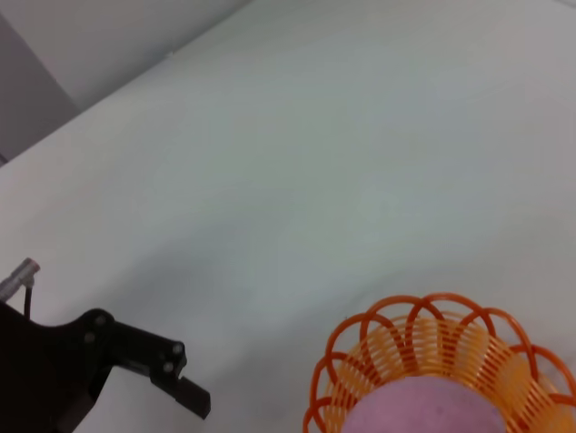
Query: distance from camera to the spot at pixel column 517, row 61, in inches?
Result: about 16.8 in
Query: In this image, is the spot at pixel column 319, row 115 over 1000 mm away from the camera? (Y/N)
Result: N
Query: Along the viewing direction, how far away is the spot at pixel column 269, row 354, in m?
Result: about 0.346 m
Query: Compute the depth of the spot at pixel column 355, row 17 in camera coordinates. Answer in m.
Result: about 0.546 m
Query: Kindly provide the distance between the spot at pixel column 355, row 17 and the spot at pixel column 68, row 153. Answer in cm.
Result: about 32.5 cm
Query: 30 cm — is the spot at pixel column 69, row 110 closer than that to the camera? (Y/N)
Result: N
